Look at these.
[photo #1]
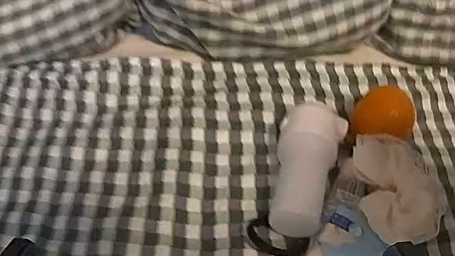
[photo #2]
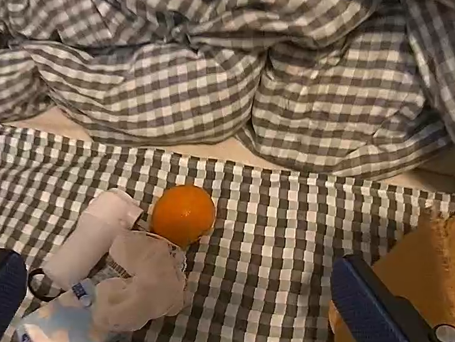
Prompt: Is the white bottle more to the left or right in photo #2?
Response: left

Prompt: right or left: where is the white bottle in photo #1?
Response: right

